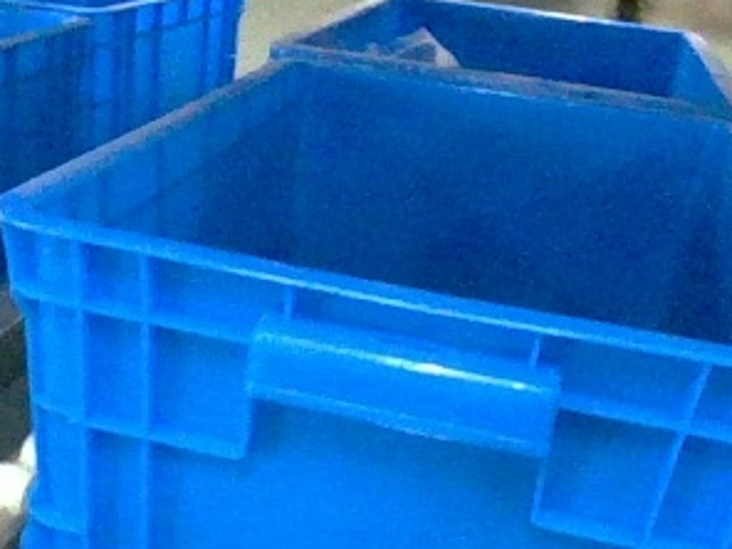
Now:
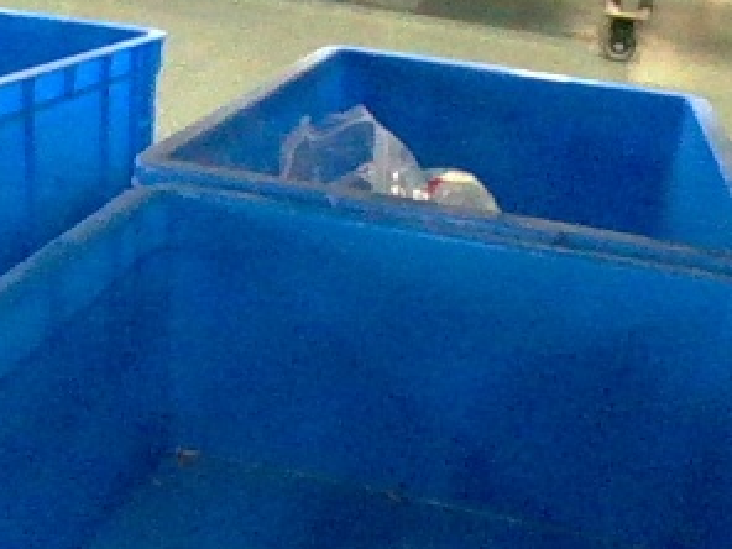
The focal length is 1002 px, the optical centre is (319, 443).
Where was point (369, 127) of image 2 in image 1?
[431, 46]
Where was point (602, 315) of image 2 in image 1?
[618, 147]
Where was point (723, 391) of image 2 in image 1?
[705, 197]
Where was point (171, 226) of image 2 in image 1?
[303, 87]
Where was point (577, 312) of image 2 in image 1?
[600, 146]
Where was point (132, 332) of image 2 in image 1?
[275, 161]
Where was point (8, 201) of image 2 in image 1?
[140, 101]
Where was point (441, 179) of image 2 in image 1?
hidden
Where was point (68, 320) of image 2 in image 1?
[247, 130]
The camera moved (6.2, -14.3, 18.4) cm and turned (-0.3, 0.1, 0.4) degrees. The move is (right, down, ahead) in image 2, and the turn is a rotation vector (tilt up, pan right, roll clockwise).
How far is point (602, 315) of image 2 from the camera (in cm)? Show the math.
In image 1: (618, 147)
Lens distortion: small
Without the rotation = (618, 147) rotated by (0.3, -0.1, -0.4) degrees = (614, 139)
Parallax in y = 139 - 315 = -176 px
Pixels from centre = 139 - 443 = -304 px
Depth = (focal length · move down - pixels from centre · move ahead) / parallax = (1002 · (-14.3) - (-304) · 18.4) / (-176) = (-14328.6 - (-5593.6)) / (-176) = -8735 / (-176) = 49.6 cm
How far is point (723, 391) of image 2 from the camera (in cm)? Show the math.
In image 1: (705, 197)
Lens distortion: small
Without the rotation = (705, 197) rotated by (0.3, -0.1, -0.4) degrees = (702, 189)
Parallax in y = 189 - 391 = -202 px
Pixels from centre = 189 - 443 = -254 px
Depth = (focal length · move down - pixels from centre · move ahead) / parallax = (1002 · (-14.3) - (-254) · 18.4) / (-202) = (-14328.6 - (-4673.6)) / (-202) = -9655 / (-202) = 47.8 cm
